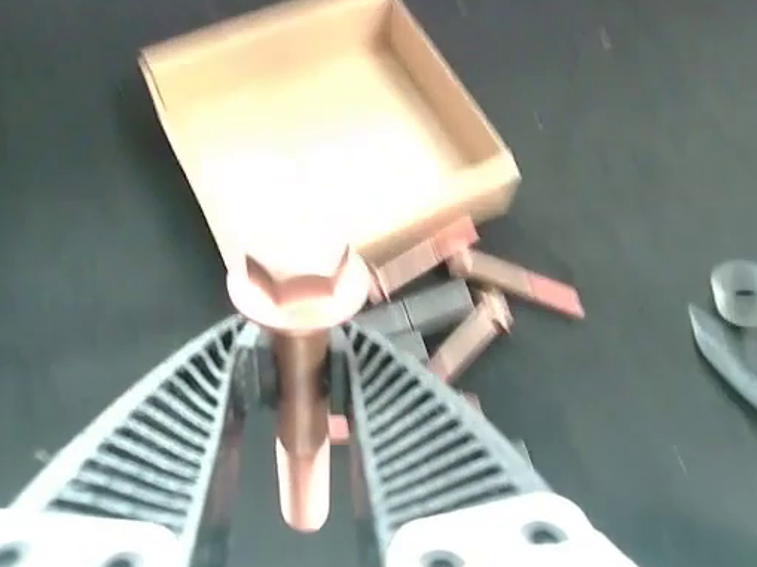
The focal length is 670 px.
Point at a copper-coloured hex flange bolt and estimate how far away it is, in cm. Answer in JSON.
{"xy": [472, 264], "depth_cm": 39.4}
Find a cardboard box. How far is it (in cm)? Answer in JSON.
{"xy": [313, 110], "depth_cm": 48.2}
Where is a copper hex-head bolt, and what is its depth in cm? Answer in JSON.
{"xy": [316, 293], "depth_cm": 11.1}
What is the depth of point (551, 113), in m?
0.465
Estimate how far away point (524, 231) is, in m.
0.409
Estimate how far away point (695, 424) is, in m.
0.334
